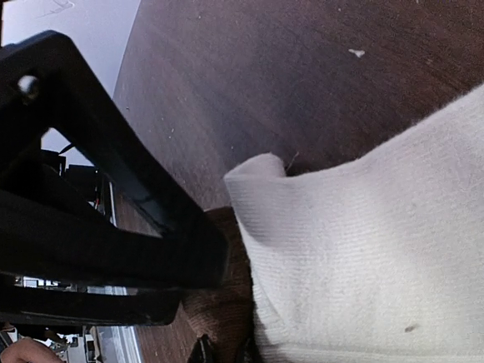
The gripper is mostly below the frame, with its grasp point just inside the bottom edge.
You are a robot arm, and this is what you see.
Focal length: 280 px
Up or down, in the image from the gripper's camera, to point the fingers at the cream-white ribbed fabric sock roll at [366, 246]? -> up
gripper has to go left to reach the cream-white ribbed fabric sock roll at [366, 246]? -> no
